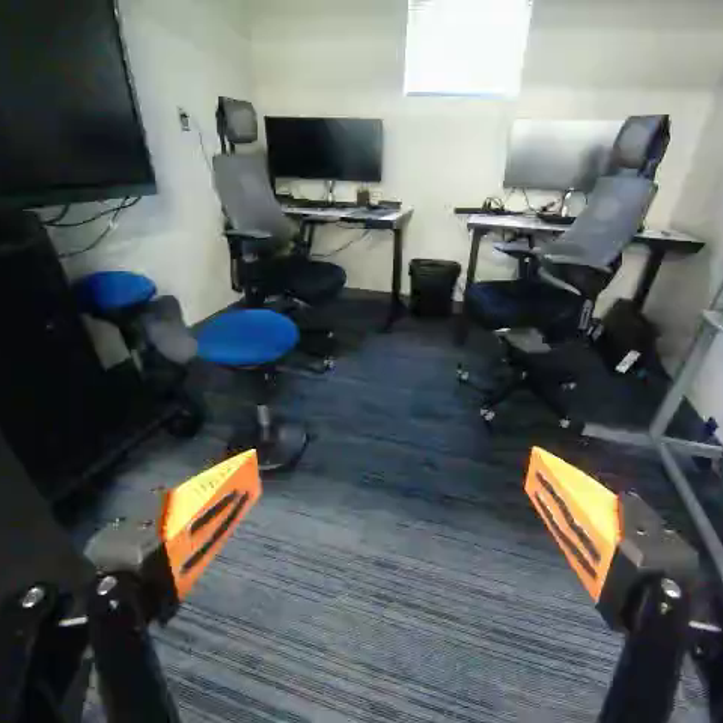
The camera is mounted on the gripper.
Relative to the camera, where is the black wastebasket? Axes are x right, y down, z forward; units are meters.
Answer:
(0.354, -0.718, 2.572)
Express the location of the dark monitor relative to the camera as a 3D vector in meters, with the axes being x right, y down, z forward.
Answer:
(-0.417, -1.533, 2.397)
